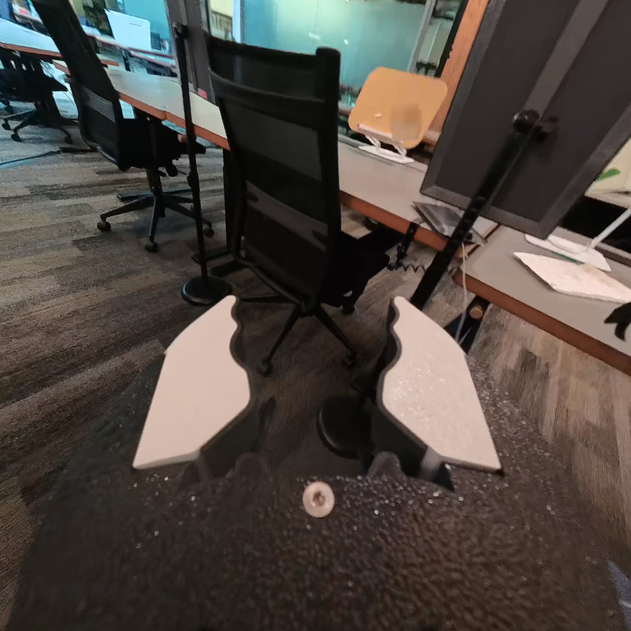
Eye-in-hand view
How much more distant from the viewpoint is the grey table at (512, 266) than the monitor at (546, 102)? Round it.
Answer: 10 inches
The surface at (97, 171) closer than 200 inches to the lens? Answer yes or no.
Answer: Yes
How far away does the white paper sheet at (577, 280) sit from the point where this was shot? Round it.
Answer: 24 inches
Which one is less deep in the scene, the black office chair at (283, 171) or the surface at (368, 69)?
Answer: The black office chair at (283, 171)
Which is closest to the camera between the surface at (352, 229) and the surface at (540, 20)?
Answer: The surface at (540, 20)
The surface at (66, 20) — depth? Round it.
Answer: 38 inches
